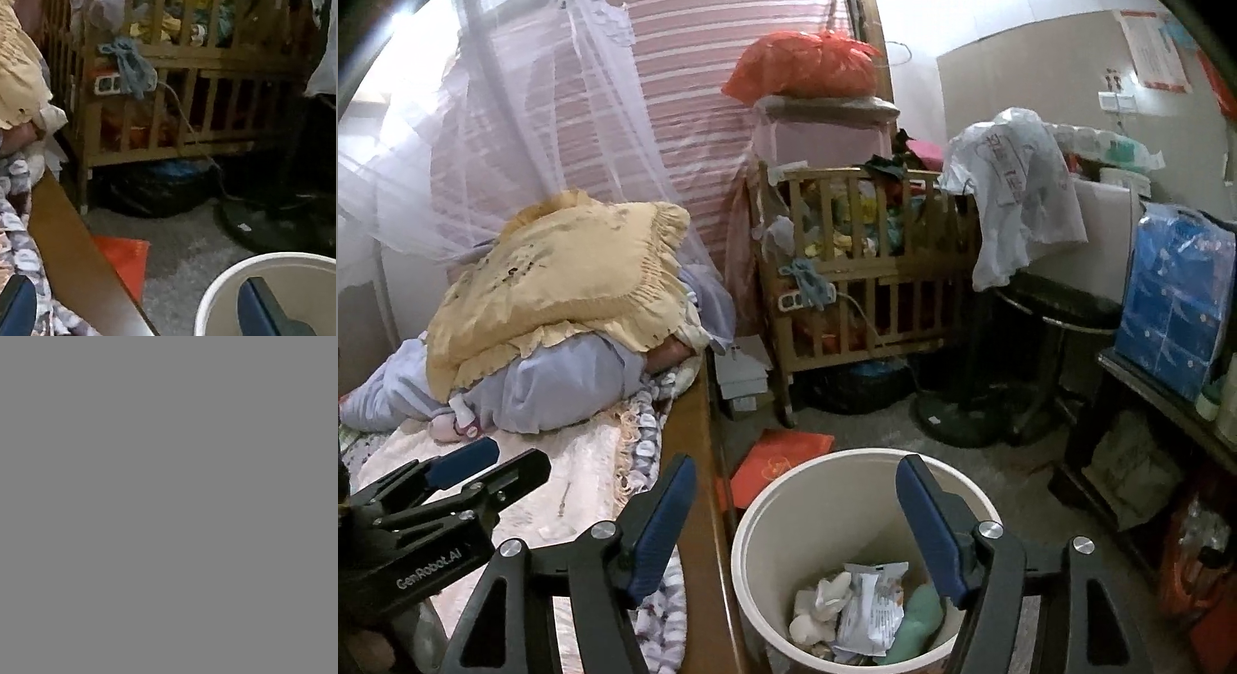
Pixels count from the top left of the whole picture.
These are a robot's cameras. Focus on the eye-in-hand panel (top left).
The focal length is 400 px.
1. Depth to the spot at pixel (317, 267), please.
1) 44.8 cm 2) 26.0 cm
1
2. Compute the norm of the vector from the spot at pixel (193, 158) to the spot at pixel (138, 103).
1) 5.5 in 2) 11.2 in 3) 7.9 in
2
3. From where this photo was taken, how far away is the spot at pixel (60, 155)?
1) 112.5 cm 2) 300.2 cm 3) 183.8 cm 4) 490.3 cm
1
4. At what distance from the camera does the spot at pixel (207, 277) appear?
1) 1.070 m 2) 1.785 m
1
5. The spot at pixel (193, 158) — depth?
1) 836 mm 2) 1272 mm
2
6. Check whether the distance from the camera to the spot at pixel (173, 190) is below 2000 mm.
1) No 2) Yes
2
